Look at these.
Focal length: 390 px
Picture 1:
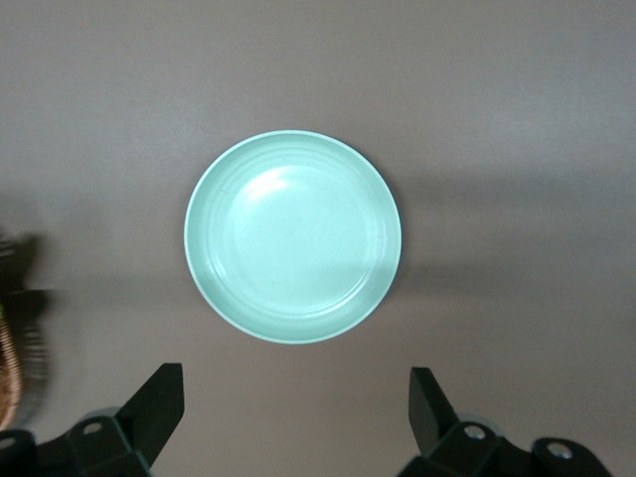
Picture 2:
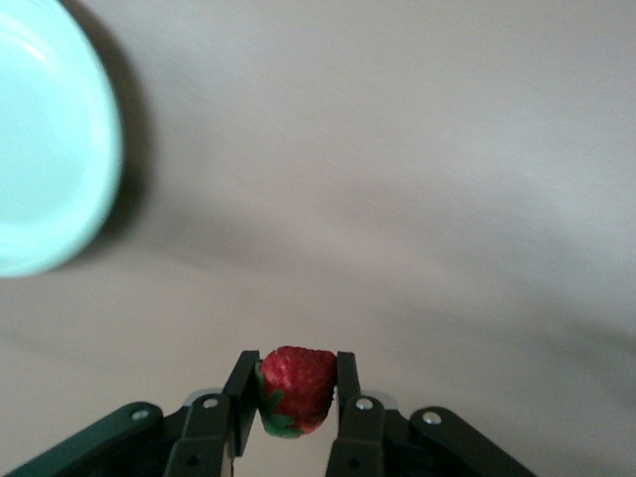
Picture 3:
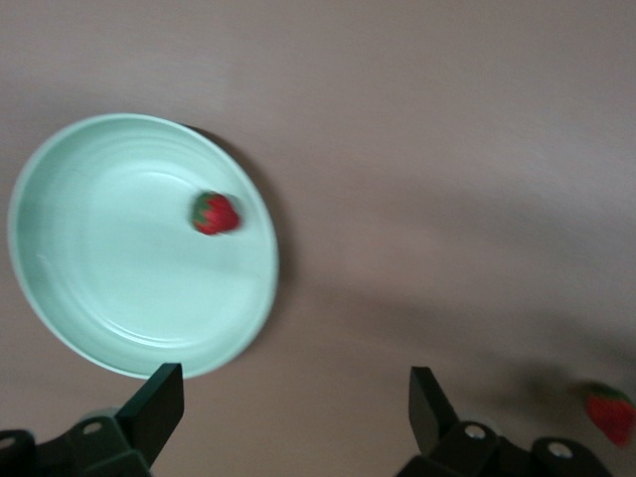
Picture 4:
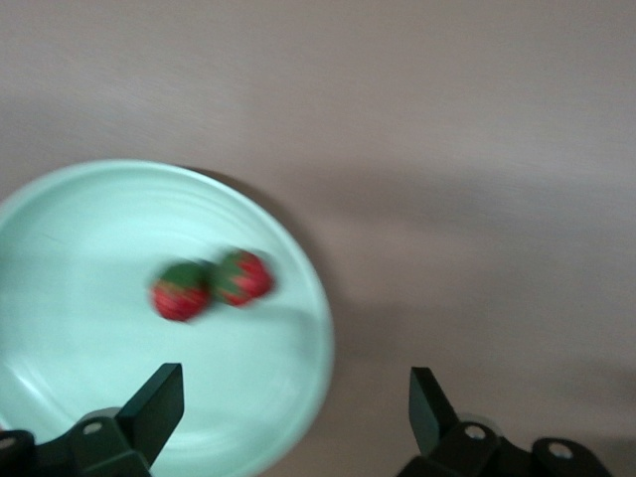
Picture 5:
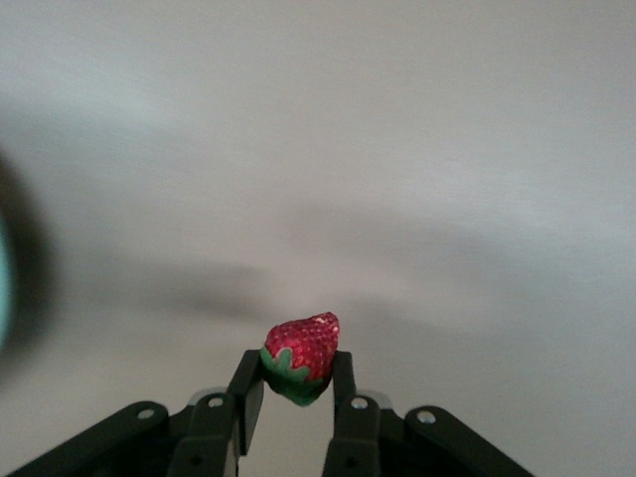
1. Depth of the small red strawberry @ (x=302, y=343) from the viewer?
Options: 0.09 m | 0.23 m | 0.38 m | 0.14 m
0.14 m
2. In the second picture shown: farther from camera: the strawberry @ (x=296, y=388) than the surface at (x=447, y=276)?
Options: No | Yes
No
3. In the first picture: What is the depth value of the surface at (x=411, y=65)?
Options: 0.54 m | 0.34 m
0.34 m
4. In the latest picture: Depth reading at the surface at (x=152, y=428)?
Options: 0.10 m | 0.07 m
0.10 m
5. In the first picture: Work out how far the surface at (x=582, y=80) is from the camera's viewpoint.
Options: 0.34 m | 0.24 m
0.34 m
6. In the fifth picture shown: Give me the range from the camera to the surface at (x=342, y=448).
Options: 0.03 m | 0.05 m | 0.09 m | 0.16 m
0.09 m
